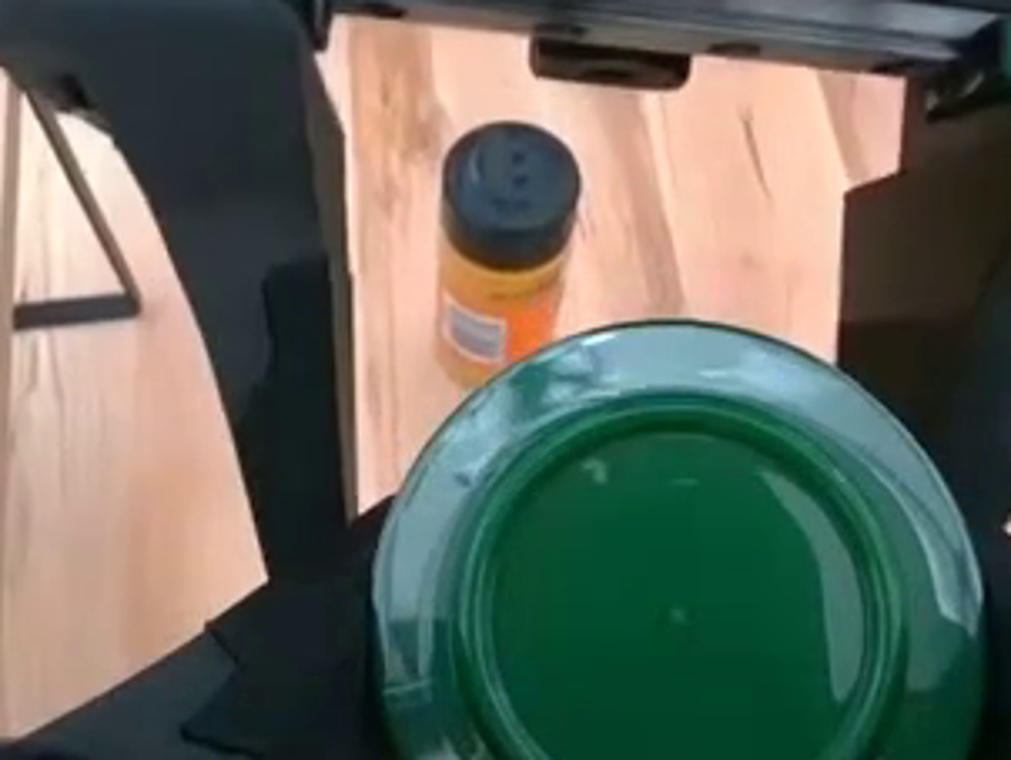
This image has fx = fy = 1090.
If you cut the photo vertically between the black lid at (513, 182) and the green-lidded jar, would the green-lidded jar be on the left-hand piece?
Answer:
No.
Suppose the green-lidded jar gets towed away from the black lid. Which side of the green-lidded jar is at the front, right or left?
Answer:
Right.
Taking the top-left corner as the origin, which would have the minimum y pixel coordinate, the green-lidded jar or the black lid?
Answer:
The black lid.
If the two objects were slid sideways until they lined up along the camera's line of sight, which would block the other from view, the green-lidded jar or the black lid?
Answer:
The green-lidded jar.
